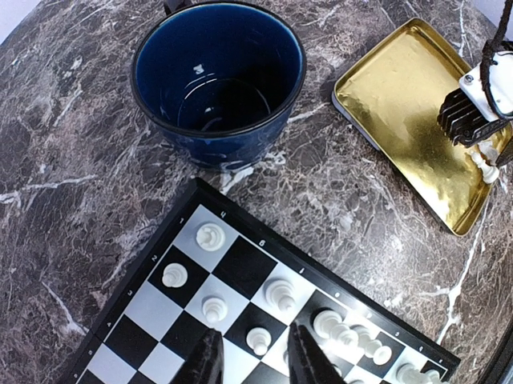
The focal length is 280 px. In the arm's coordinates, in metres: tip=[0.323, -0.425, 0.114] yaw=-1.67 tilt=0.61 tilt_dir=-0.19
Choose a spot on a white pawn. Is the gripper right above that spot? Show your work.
White pawn: pixel (280, 290)
Spot straight below the gripper: (248, 299)
Gap right in the image ≈ 0.020 m
Gap up in the image ≈ 0.007 m
Image right, in the arm's axes = (cos(yaw), sin(yaw)) = (cos(-1.67), sin(-1.67)) = (-0.099, -0.995)
Image up, in the arm's axes = (-sin(yaw), cos(yaw)) = (0.995, -0.099)
Move = gap right × image right + gap up × image up = 0.020 × (-0.099, -0.995) + 0.007 × (0.995, -0.099) = (0.005, -0.021) m
Goal = tip + move = (0.323, -0.425) + (0.005, -0.021) = (0.328, -0.446) m
Distance to move = √(0.005² + (-0.021)²) = 0.022 m
Lined up (within 0.02 m)? 0.022 ≥ 0.02, so no
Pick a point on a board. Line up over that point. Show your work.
Board: pixel (150, 324)
Spot straight below the gripper: (248, 299)
Gap right in the image ≈ -0.067 m
Gap up in the image ≈ -0.020 m
Image right, in the arm's axes = (cos(yaw), sin(yaw)) = (cos(-1.67), sin(-1.67)) = (-0.099, -0.995)
Image up, in the arm's axes = (-sin(yaw), cos(yaw)) = (0.995, -0.099)
Move = gap right × image right + gap up × image up = -0.067 × (-0.099, -0.995) + (-0.020) × (0.995, -0.099) = (-0.013, 0.069) m
Goal = tip + move = (0.323, -0.425) + (-0.013, 0.069) = (0.310, -0.356) m
Distance to move = √((-0.013)² + 0.069²) = 0.070 m
Lined up to begin with (within 0.02 m)? 0.070 ≥ 0.02, so no
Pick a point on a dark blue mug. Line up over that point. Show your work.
Dark blue mug: pixel (220, 68)
Spot straight below the gripper: (248, 299)
Gap right in the image ≈ -0.018 m
Gap up in the image ≈ 0.163 m
Image right, in the arm's axes = (cos(yaw), sin(yaw)) = (cos(-1.67), sin(-1.67)) = (-0.099, -0.995)
Image up, in the arm's axes = (-sin(yaw), cos(yaw)) = (0.995, -0.099)
Move = gap right × image right + gap up × image up = -0.018 × (-0.099, -0.995) + 0.163 × (0.995, -0.099) = (0.164, 0.002) m
Goal = tip + move = (0.323, -0.425) + (0.164, 0.002) = (0.487, -0.423) m
Distance to move = √(0.164² + 0.002²) = 0.164 m
Lined up to begin with (within 0.02 m)? 0.164 ≥ 0.02, so no
